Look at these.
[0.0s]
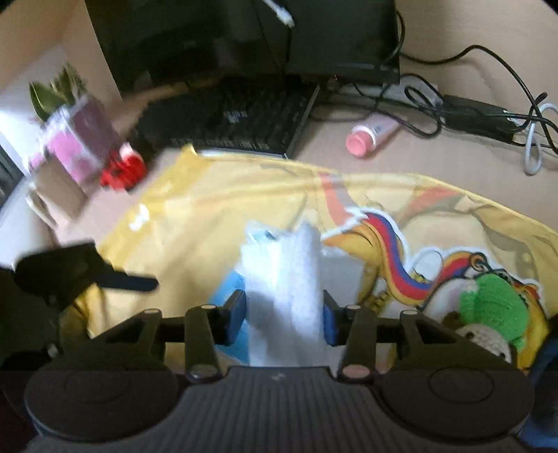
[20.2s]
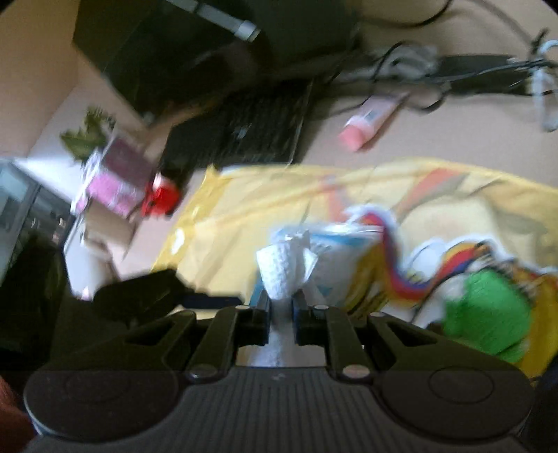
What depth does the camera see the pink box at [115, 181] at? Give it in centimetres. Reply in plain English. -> 52.3 centimeters or so.
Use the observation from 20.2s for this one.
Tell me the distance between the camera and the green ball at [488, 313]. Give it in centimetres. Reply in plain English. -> Close to 11.4 centimeters.
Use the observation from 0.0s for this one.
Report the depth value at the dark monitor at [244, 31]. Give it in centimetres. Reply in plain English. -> Its depth is about 26.7 centimeters.
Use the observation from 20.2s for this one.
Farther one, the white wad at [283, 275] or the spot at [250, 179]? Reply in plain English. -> The spot at [250, 179] is deeper.
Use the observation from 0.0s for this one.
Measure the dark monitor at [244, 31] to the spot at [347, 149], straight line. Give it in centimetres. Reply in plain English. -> I'd say 21.6 centimeters.
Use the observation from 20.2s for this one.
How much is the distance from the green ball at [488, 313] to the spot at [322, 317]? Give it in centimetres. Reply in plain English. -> I'd say 11.1 centimeters.
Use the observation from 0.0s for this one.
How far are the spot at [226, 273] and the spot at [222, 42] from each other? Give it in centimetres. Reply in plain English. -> 32.9 centimeters or so.
